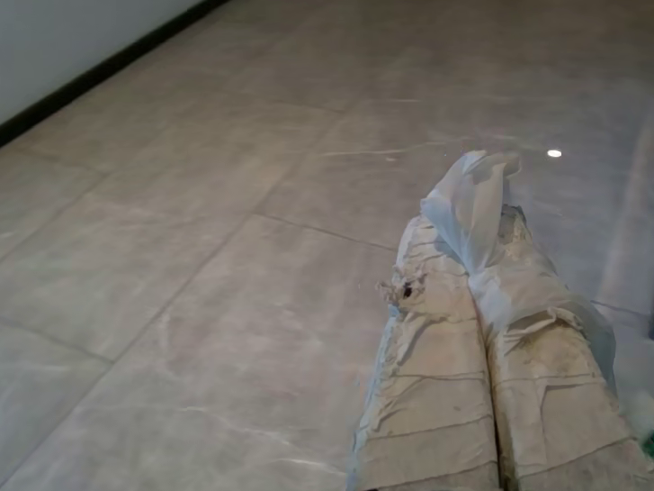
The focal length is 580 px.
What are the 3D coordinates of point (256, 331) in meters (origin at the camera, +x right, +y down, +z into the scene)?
(-0.123, 0.155, 1.074)

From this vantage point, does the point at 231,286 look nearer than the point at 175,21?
Yes

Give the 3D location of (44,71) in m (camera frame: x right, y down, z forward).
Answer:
(-0.772, -0.480, 1.744)

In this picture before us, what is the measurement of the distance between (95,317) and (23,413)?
0.203 m

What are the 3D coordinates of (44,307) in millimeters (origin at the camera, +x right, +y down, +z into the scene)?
(-536, 121, 1206)

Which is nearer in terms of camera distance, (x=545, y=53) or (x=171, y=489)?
(x=171, y=489)

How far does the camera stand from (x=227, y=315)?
1111 millimetres

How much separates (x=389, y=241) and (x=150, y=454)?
56.9 centimetres

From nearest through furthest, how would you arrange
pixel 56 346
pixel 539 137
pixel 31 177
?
1. pixel 56 346
2. pixel 539 137
3. pixel 31 177

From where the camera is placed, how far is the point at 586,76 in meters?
1.543

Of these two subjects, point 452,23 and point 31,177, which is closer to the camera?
point 31,177

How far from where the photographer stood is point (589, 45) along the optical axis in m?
1.669

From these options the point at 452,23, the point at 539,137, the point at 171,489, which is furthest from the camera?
the point at 452,23

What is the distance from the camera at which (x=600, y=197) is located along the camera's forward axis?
1.178 metres

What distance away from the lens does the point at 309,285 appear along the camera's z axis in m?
1.135

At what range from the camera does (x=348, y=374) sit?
3.185ft

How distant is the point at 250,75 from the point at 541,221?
1.031 m

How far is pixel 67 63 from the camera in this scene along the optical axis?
1.794m

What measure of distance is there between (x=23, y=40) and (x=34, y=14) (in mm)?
78

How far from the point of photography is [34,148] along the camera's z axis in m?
1.652

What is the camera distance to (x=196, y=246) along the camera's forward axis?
126.7cm

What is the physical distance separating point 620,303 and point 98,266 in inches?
40.63

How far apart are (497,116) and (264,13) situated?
1.057m
